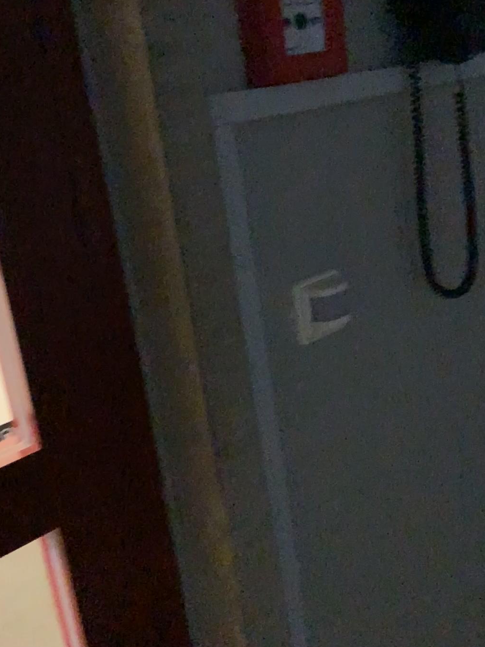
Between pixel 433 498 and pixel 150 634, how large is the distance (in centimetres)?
53

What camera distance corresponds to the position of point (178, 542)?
0.93 meters

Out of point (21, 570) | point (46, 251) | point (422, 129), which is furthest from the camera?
point (21, 570)

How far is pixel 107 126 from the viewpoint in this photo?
0.79 m

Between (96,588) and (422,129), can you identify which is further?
(422,129)

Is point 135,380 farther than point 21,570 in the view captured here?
No

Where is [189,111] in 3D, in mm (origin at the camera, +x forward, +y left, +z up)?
(769, 54, 217)

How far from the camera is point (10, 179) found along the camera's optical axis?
73 centimetres

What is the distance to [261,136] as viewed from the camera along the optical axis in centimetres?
89

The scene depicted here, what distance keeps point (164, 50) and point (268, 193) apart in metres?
0.23

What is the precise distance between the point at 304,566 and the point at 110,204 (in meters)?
0.55

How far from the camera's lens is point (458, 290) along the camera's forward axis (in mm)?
1202

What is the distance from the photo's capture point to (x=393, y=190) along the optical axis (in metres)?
1.06

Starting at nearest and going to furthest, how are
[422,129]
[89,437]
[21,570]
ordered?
[89,437]
[422,129]
[21,570]

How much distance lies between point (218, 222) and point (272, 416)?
0.86 ft

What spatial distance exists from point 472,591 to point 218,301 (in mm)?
848

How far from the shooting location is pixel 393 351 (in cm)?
110

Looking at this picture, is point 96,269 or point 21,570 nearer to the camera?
point 96,269

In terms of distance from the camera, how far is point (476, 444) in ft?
4.30

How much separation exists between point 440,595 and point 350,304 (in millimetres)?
576

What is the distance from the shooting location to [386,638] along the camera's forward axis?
1190mm

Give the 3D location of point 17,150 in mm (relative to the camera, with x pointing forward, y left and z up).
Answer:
(731, 217, 167)

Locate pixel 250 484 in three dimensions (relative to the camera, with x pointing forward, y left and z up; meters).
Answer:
(0.90, -0.01, -0.19)
